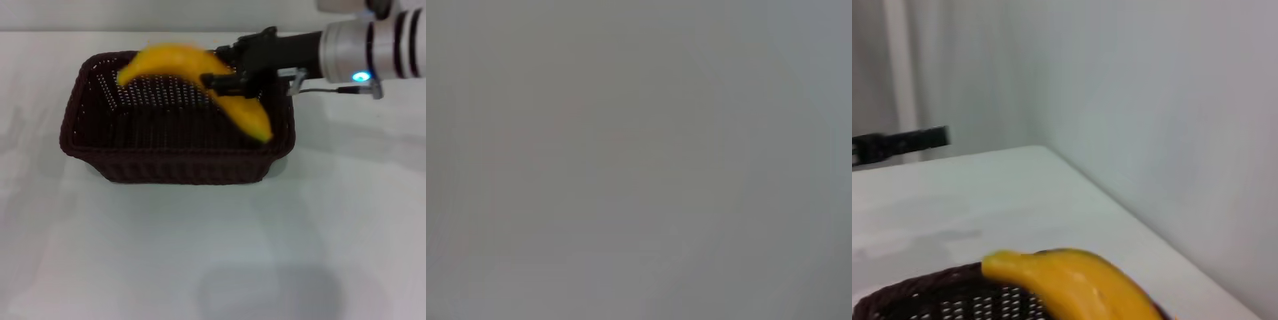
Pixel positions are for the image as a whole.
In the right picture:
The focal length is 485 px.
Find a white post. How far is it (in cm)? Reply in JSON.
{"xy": [896, 48], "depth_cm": 131.5}
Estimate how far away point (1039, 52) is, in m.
0.892
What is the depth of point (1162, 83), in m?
0.604
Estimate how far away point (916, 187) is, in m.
0.766
